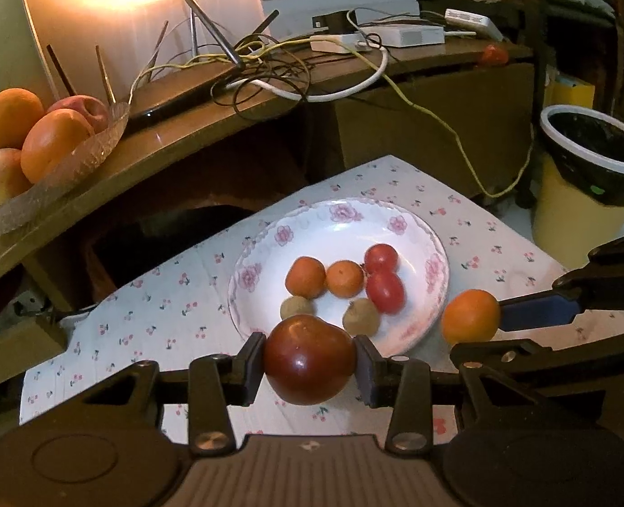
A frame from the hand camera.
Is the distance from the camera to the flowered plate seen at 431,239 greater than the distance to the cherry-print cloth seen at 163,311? No.
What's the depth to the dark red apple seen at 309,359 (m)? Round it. About 0.12 m from the camera.
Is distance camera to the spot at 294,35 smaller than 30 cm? No.
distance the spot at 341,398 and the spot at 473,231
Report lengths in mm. Approximately 207 mm.
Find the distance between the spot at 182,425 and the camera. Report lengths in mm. Somewhere near 228 mm.
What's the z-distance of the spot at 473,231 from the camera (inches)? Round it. It's roughly 12 in from the lens.
